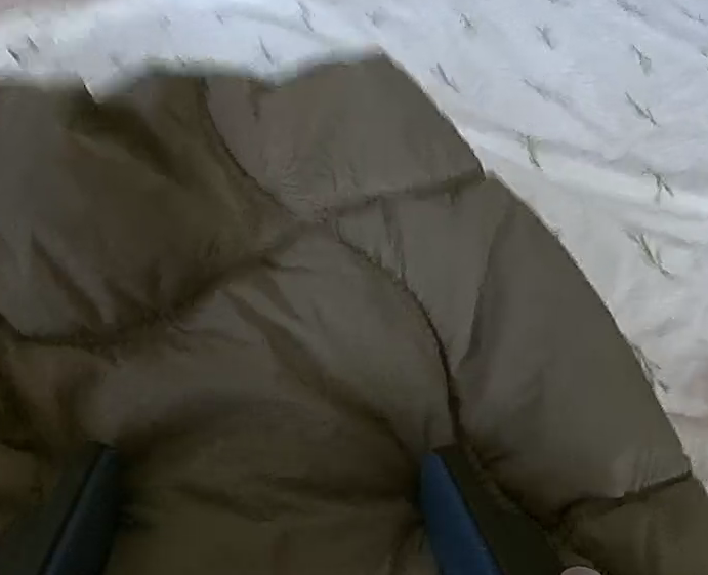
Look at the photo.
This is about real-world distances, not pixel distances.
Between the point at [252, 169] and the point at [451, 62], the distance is 20.8 cm.
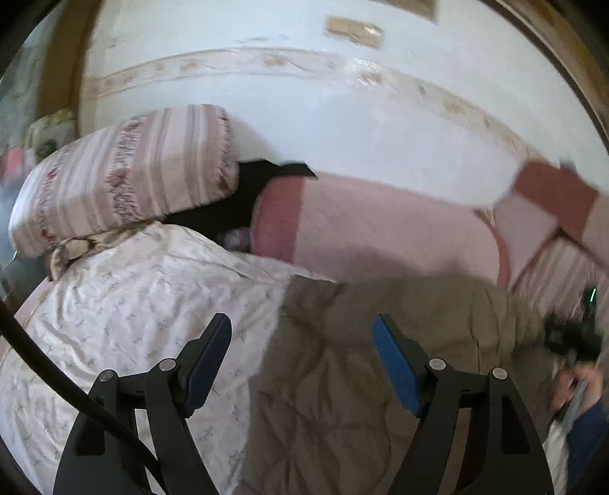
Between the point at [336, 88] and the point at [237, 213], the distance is 47.8 cm.
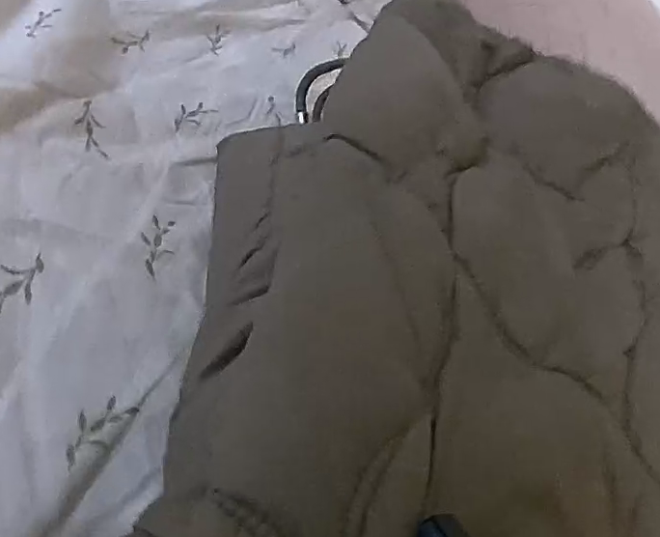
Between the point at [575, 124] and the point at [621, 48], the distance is 29.9 cm.
